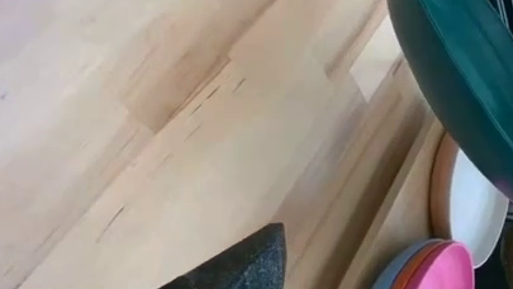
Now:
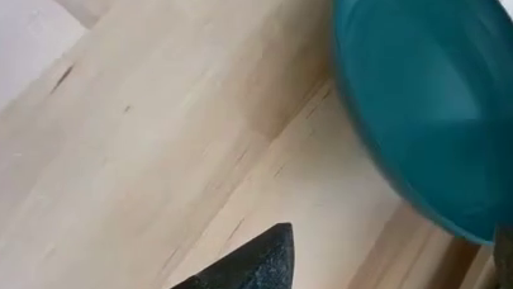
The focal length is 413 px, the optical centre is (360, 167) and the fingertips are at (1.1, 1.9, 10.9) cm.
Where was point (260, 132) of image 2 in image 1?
[145, 123]
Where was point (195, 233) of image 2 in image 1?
[75, 216]
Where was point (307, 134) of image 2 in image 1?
[192, 129]
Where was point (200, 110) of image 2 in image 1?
[82, 101]
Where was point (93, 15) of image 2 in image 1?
out of view
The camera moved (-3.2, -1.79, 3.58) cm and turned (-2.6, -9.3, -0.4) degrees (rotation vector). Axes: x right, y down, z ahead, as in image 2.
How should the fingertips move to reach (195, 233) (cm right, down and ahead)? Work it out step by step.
Match in image 1: (75, 216)
Lens distortion: small
Corrected for the turn = (75, 216) rotated by (2.6, 9.3, 0.4) degrees = (165, 192)
Disparity in y = 192 - 233 = -41 px
Pixels from centre = 192 - 167 = 25 px
Depth = (focal length · move down - pixels from centre · move ahead) / disparity = (413 · (-1.79) - 25 · 3.58) / (-41) = (-739.27 - 89.5) / (-41) = -828.77 / (-41) = 20.2 cm
Right of the camera = (x - centre x) · depth / focal length = (195 - 360) · 20.2 / 413 = -8.1 cm
Down from the camera = (y - centre y) · depth / focal length = (233 - 167) · 20.2 / 413 = 3.2 cm
Offset = (right, down, depth) - fingertips = (-8.1, 3.2, 20.2) - (1.1, 1.9, 10.9) = (-9.2, 1.3, 9.3) cm
Would the fingertips close on that exact spot? no
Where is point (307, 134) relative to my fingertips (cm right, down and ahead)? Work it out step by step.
Match in image 1: (192, 129)
Lens distortion: small
Corrected for the turn = (192, 129) rotated by (2.6, 9.3, 0.4) degrees = (266, 111)
Disparity in x = 266 - 307 = -41 px
Pixels from centre = 266 - 360 = -94 px
Depth = (focal length · move right - pixels from centre · move ahead) / disparity = (413 · (-3.2) - (-94) · 3.58) / (-41) = (-1321.6 - (-336.52)) / (-41) = -985.08 / (-41) = 24.0 cm
Right of the camera = (x - centre x) · depth / focal length = (307 - 360) · 24.0 / 413 = -3.1 cm
Down from the camera = (y - centre y) · depth / focal length = (134 - 167) · 24.0 / 413 = -1.9 cm
Offset = (right, down, depth) - fingertips = (-3.1, -1.9, 24.0) - (1.1, 1.9, 10.9) = (-4.2, -3.8, 13.1) cm
Would the fingertips close on that exact spot? no
